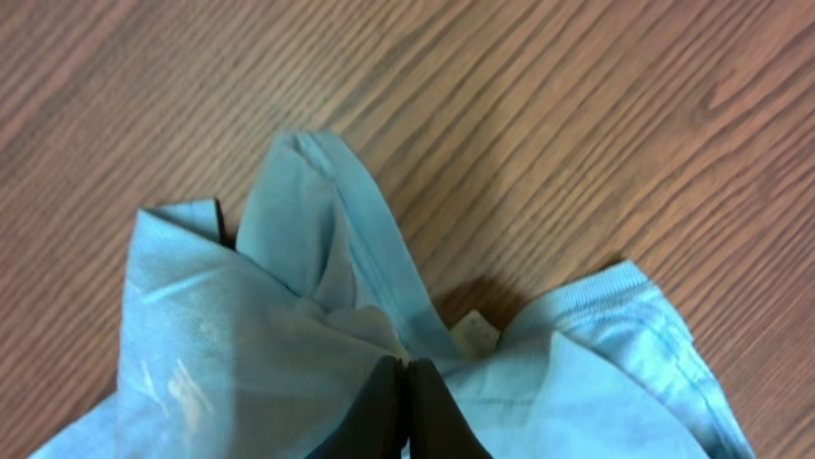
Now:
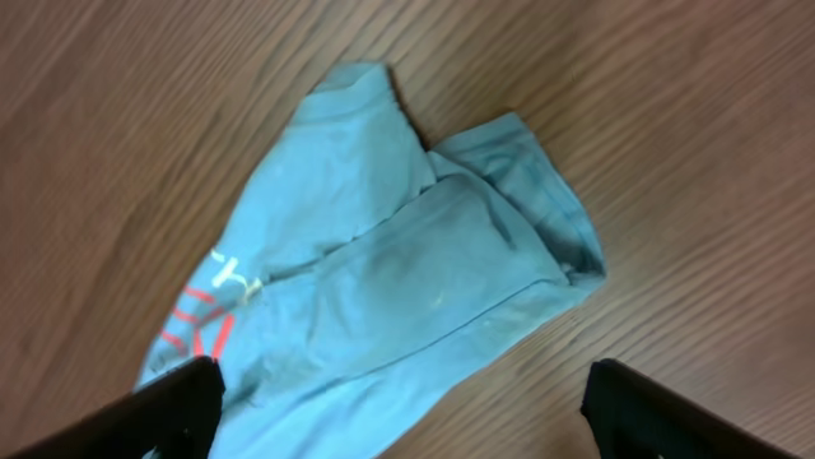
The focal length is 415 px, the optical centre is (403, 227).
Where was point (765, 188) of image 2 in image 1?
out of view
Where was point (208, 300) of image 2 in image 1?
out of view
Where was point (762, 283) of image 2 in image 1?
out of view
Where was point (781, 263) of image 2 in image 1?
out of view
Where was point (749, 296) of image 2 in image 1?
out of view
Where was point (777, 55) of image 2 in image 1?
out of view
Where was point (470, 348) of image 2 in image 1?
out of view
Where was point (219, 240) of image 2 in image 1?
out of view
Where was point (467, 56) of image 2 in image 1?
[501, 220]
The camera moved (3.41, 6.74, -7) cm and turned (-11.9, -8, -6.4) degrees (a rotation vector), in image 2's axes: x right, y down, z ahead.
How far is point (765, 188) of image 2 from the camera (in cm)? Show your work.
Same point in image 1: out of view, so can't triangulate
Depth by eye ≈ 25.9 cm
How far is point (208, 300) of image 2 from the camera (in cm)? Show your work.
Same point in image 1: out of view, so can't triangulate
Depth by eye ≈ 30.8 cm
